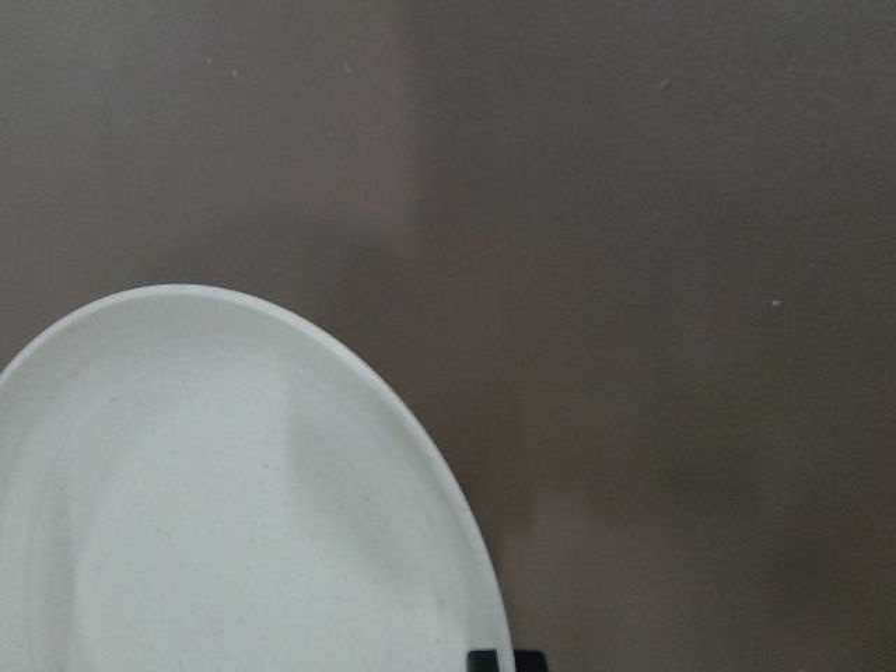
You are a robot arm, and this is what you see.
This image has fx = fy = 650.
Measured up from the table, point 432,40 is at 0.0 cm.
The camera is 20.8 cm above the table.
